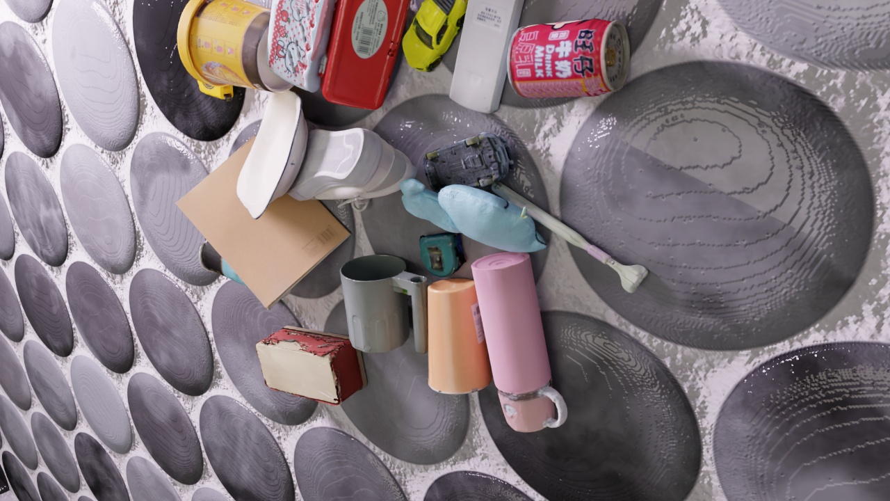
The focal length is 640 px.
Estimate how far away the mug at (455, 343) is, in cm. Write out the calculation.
Edges: (457, 278), (460, 394)
Physical span ≈ 13.9 cm
Span in the image = √((460 − 457)² + (394 − 278)²) = 116 px
Depth = focal length × physical span / span in the image = 640 × 13.9 / 116 = 76.7 cm
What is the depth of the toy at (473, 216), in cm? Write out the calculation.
Edges: (400, 190), (544, 241)
Physical span ≈ 16.3 cm
Span in the image = √((544 − 400)² + (241 − 190)²) = 153 px
Depth = focal length × physical span / span in the image = 640 × 16.3 / 153 = 68.2 cm
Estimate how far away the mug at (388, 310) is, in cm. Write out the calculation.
Edges: (383, 255), (383, 352)
Physical span ≈ 12.3 cm
Span in the image = 352 − 255 = 97 px
Depth = focal length × physical span / span in the image = 640 × 12.3 / 97 = 81.2 cm
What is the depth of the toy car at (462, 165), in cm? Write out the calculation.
Edges: (427, 179), (509, 149)
Physical span ≈ 9.6 cm
Span in the image = √((509 − 427)² + (179 − 149)²) = 87 px
Depth = focal length × physical span / span in the image = 640 × 9.6 / 87 = 70.6 cm
